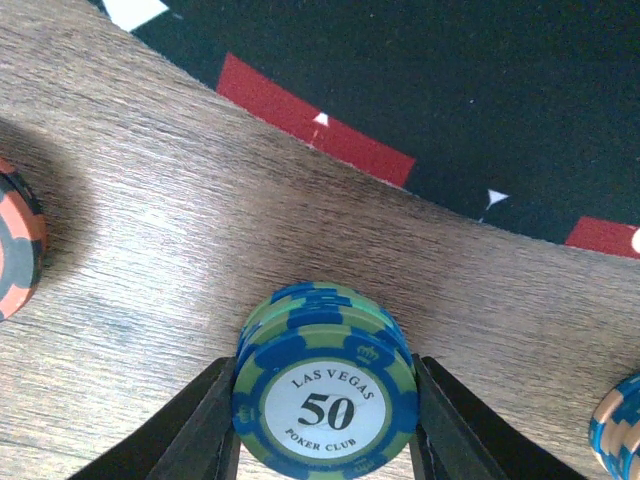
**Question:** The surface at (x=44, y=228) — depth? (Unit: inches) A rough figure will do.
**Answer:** 3 inches

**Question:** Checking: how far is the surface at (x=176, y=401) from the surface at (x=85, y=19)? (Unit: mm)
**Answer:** 76 millimetres

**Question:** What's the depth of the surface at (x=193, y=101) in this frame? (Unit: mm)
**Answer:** 82 millimetres

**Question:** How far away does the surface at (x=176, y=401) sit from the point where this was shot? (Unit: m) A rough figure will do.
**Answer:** 0.07 metres

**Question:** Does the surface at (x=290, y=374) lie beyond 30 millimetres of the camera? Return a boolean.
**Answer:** true

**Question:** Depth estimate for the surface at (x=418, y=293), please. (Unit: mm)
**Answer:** 97 millimetres

